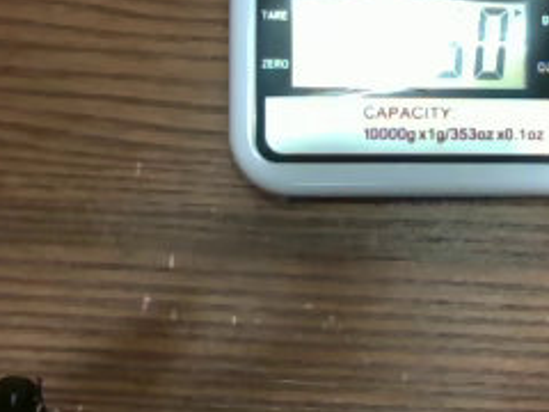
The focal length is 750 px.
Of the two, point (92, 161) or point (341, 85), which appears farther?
point (92, 161)

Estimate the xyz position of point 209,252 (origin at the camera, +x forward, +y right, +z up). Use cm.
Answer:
(17.8, -1.4, -1.1)

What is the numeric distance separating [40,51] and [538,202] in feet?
0.40

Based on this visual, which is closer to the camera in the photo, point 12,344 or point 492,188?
point 492,188

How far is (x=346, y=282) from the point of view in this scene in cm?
17.4

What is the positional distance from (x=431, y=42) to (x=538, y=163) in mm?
36

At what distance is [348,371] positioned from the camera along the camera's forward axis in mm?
173

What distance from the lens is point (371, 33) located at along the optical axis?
160 mm

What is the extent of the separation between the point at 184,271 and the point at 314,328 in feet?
0.11

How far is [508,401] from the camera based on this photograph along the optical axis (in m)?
0.17

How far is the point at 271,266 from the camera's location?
176 mm

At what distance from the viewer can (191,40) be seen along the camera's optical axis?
0.596 ft

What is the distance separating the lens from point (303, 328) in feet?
0.57

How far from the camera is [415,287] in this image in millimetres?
173

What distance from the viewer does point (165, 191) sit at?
0.590 ft

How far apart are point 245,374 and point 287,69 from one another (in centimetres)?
6.9

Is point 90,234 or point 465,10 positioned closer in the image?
point 465,10

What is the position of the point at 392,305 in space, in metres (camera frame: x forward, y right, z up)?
(0.173, 0.028, -0.023)

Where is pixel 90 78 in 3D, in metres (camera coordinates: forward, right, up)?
(0.183, -0.042, 0.030)

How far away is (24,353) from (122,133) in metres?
0.05
